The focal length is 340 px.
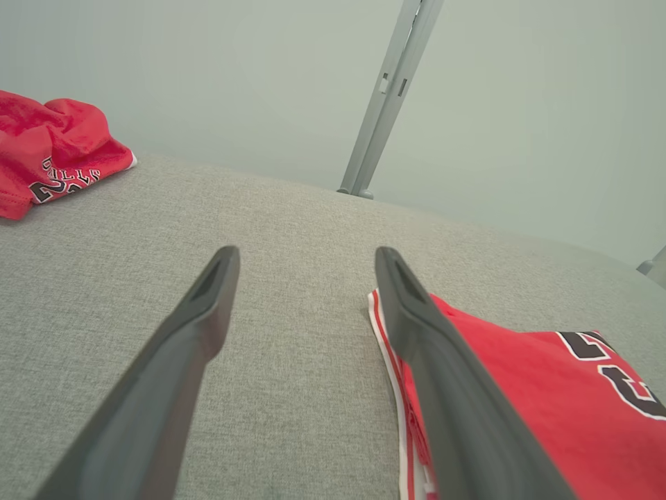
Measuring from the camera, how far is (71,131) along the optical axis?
0.298 m

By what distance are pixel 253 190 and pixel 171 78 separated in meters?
0.409

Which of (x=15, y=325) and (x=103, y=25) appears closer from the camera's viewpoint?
(x=15, y=325)

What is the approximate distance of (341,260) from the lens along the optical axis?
31.8cm

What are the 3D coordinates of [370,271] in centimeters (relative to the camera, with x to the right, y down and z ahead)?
(3.4, 1.9, 31.8)

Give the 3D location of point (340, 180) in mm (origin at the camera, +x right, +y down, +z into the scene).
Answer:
(18, -166, 802)

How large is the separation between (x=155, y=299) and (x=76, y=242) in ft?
0.279

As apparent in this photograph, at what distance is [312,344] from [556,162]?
0.880 meters

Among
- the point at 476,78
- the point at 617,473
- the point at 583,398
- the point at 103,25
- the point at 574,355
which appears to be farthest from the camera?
the point at 476,78

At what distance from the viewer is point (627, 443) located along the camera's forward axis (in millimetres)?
204

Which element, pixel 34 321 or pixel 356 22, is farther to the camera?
pixel 356 22

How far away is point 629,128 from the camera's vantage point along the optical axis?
2.740 feet

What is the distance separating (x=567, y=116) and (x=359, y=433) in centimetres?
88.5

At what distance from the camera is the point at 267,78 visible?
64.6 centimetres

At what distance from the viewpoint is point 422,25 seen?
64.6cm

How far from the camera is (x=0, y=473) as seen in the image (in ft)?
0.422

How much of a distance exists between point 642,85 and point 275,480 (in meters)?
1.056

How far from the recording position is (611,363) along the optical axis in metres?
0.259

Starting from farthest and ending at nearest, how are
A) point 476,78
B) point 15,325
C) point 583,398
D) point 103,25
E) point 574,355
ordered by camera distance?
point 476,78 > point 103,25 > point 574,355 > point 583,398 > point 15,325

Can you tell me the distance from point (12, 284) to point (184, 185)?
0.621ft

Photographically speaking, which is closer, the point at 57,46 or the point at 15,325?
the point at 15,325

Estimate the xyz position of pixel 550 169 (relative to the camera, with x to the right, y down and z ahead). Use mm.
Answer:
(530, -198, 870)

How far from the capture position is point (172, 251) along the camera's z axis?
257mm
